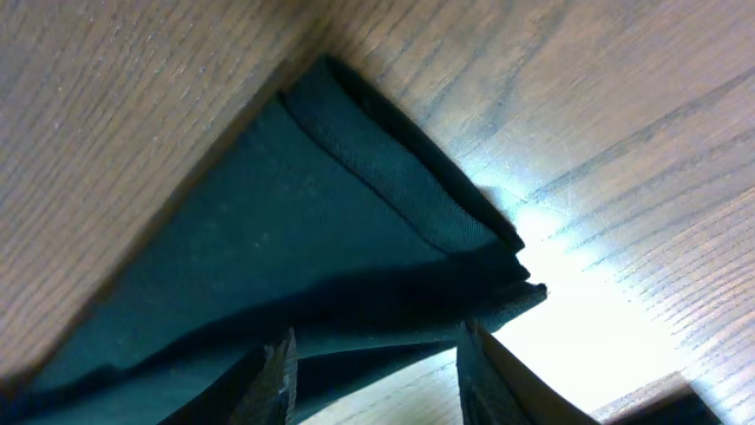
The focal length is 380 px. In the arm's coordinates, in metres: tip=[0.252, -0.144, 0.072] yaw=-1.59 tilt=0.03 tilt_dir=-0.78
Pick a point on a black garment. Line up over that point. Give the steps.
Black garment: pixel (334, 237)
Spot straight below the gripper: (371, 218)
Error right in the image ≈ -0.017 m
Error up in the image ≈ -0.010 m
Image right, in the arm's axes = (cos(yaw), sin(yaw)) = (cos(-1.59), sin(-1.59)) = (-0.019, -1.000)
Image up, in the arm's axes = (-sin(yaw), cos(yaw)) = (1.000, -0.019)
Move = error right × image right + error up × image up = -0.017 × (-0.019, -1.000) + (-0.010) × (1.000, -0.019) = (-0.010, 0.017) m
New position = tip + move = (0.252, -0.144) + (-0.010, 0.017) = (0.242, -0.127) m
Length of the move = √((-0.010)² + 0.017²) = 0.01972 m
Lined up before the move (within 0.02 m)? 0.01972 < 0.02, so yes
